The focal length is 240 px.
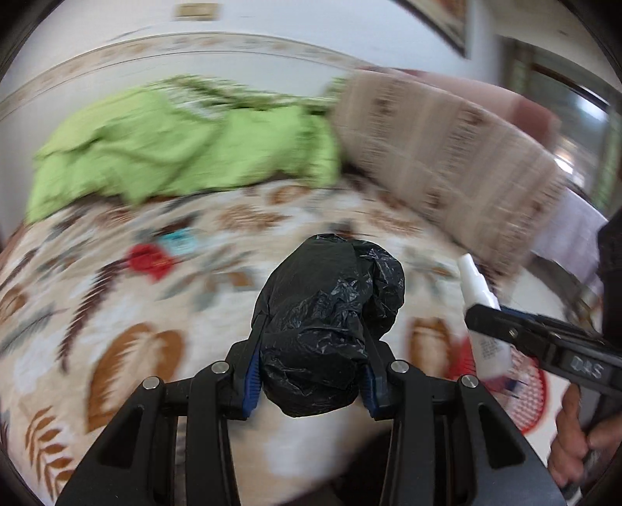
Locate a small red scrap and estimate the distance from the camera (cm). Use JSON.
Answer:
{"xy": [150, 262], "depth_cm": 31.3}

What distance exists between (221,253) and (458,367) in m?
0.418

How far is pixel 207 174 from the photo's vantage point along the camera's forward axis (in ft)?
1.961

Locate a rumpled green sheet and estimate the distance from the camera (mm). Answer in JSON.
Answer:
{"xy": [183, 144], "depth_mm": 523}

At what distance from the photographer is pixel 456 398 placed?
0.059 meters

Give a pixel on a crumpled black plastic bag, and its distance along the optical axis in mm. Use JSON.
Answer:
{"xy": [331, 311], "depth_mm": 89}

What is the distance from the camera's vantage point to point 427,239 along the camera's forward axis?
1.744 ft

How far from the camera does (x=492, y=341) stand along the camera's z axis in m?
0.108

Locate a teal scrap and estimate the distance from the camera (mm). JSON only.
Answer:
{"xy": [180, 238], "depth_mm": 378}

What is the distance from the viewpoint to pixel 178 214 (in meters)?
0.480

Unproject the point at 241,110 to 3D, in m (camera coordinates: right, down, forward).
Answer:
(-0.237, -0.510, 0.680)

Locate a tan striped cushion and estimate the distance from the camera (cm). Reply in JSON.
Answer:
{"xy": [447, 156], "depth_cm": 48.7}

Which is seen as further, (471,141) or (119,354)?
(471,141)

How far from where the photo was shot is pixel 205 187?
599 mm

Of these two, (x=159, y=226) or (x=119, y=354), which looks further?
(x=159, y=226)

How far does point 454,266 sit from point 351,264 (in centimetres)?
44.6

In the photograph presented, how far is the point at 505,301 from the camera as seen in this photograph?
1.333ft

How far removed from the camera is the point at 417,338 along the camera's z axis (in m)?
0.290

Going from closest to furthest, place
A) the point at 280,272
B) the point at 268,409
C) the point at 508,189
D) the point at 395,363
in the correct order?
the point at 395,363, the point at 280,272, the point at 268,409, the point at 508,189

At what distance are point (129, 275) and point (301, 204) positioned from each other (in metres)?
0.425

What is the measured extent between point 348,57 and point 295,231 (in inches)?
43.61

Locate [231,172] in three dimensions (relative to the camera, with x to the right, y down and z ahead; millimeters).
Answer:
(-224, -246, 621)

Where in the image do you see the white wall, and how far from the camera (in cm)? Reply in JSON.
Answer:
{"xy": [272, 62], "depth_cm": 75.9}
